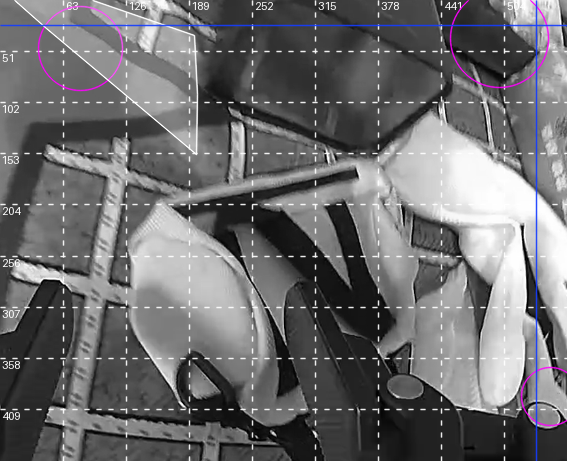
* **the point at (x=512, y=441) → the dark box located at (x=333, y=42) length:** 13 centimeters.
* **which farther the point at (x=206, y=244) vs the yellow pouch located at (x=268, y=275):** The yellow pouch located at (x=268, y=275).
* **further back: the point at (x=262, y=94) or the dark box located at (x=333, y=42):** The point at (x=262, y=94).
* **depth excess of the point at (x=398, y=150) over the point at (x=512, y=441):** 13 centimeters.
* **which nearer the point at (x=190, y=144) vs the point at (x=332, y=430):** The point at (x=332, y=430).
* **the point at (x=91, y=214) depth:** 14 centimeters.
